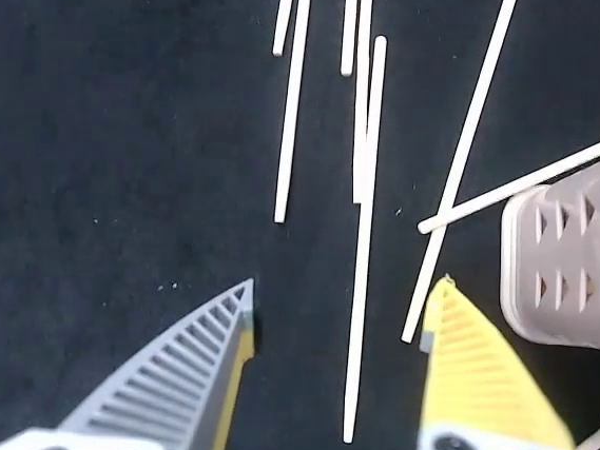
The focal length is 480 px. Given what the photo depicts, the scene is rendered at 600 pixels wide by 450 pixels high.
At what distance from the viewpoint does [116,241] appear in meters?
0.229

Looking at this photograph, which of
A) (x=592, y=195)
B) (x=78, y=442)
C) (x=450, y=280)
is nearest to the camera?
(x=78, y=442)

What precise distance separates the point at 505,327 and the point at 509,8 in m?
0.159

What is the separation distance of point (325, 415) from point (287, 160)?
12.0 cm

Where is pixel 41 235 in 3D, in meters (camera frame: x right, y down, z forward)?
(-0.125, 0.005, 0.230)

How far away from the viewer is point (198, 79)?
24.2 cm

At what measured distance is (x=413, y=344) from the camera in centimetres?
22.4

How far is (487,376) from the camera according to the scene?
9.9 cm

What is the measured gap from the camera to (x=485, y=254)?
23.0 centimetres

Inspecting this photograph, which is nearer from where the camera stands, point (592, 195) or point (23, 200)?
point (592, 195)

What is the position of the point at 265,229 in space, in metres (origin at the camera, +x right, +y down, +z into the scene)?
(-0.017, 0.002, 0.230)

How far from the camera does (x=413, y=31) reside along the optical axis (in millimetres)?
247

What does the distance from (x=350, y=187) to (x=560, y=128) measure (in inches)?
4.20

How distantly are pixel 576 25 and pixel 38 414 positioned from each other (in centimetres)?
32.3

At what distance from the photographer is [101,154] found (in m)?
0.236

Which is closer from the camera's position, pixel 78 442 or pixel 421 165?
pixel 78 442

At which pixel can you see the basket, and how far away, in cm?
(568,258), 17.7 cm

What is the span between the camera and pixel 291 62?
0.243m
